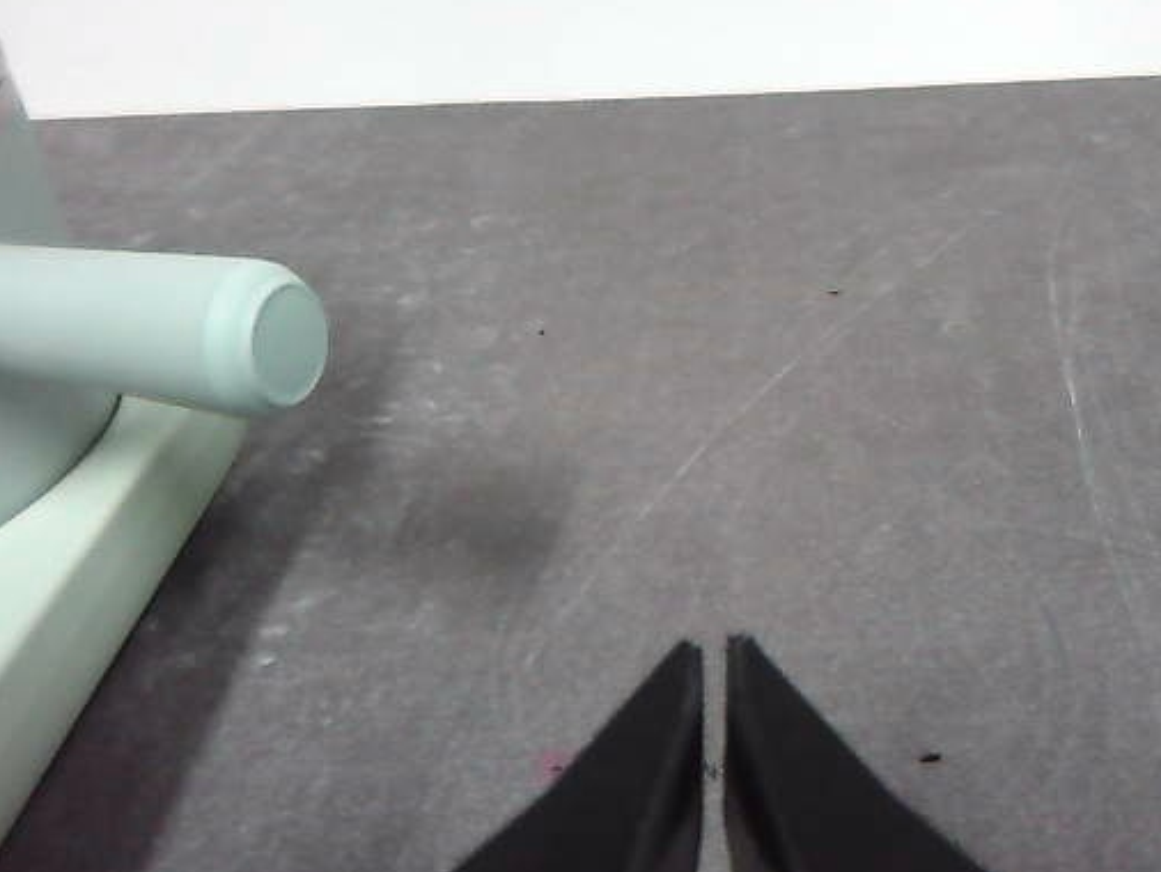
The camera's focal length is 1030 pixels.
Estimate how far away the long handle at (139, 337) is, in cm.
20.6
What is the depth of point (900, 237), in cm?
49.9
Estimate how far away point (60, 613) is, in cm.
22.8
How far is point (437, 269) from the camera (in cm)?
48.2
